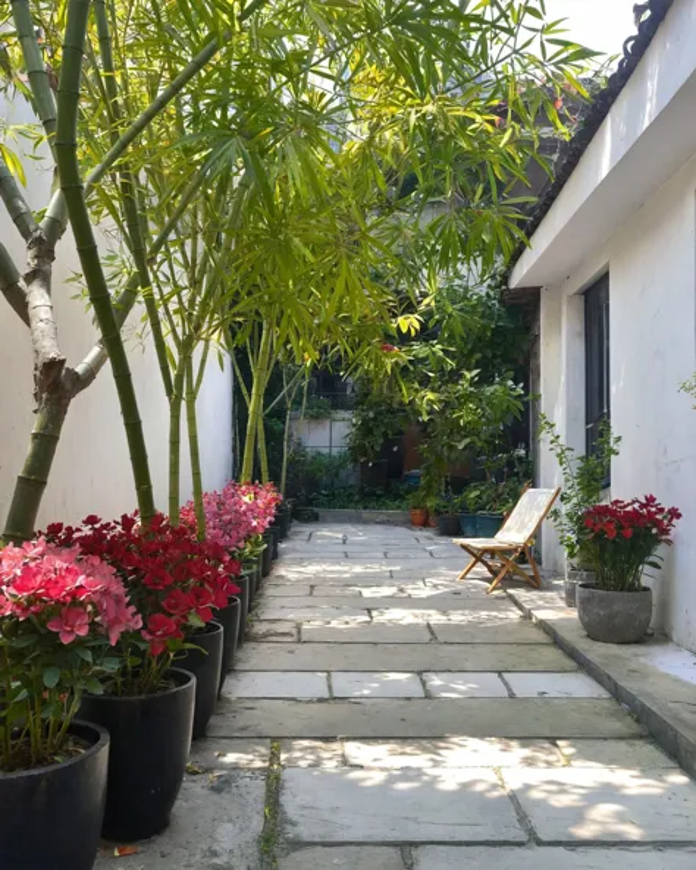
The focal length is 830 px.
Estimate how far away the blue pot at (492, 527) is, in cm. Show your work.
Edges: (476, 520), (504, 520)
Real span ≈ 30.2 cm
Span in pixels = 504 − 476 = 28 px
Depth = focal length × real span / span in pixels = 830 × 30.2 / 28 = 895.2 cm
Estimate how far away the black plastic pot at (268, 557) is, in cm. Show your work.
Edges: (268, 532), (266, 577)
Real span ≈ 35.9 cm
Span in pixels = √((268 − 266)² + (577 − 532)²) = 45 px
Depth = focal length × real span / span in pixels = 830 × 35.9 / 45 = 662.2 cm
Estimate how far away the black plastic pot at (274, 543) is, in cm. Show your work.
Edges: (274, 525), (275, 560)
Real span ≈ 31.5 cm
Span in pixels = √((275 − 274)² + (560 − 525)²) = 35 px
Depth = focal length × real span / span in pixels = 830 × 31.5 / 35 = 747.0 cm
